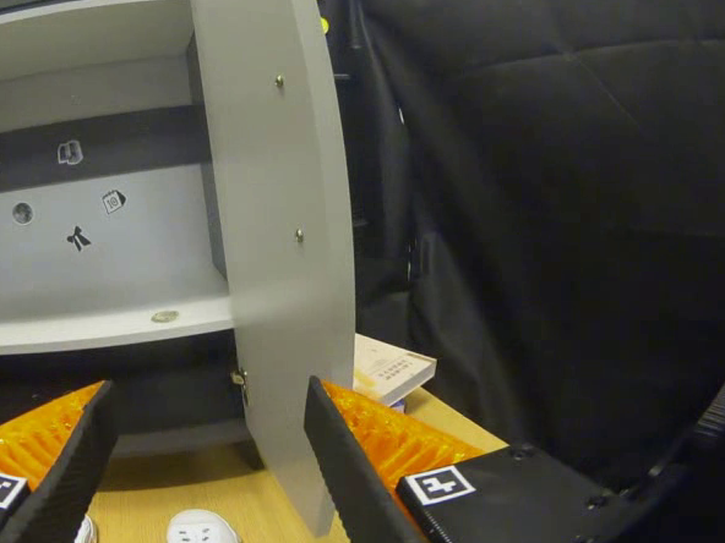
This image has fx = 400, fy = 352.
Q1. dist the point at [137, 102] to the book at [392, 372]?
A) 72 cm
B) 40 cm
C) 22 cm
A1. A

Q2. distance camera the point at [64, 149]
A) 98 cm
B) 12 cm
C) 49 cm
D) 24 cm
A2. C

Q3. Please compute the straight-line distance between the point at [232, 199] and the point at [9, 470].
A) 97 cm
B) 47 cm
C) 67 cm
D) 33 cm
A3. D

